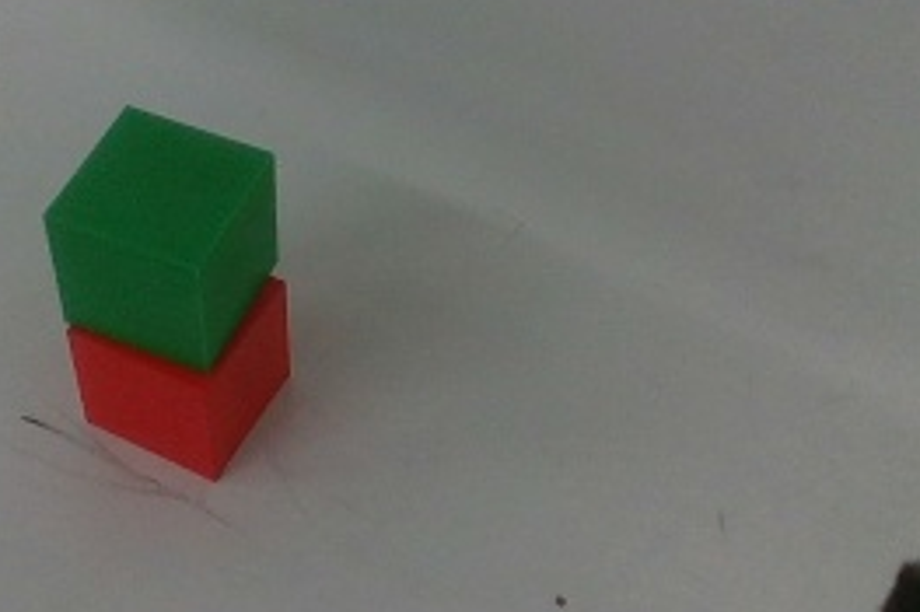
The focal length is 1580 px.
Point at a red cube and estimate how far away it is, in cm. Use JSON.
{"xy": [173, 407], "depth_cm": 49.4}
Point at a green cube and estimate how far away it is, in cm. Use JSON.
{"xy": [166, 208], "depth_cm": 45.1}
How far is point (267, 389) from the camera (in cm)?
52.8
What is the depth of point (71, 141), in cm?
60.4
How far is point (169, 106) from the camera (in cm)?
61.3
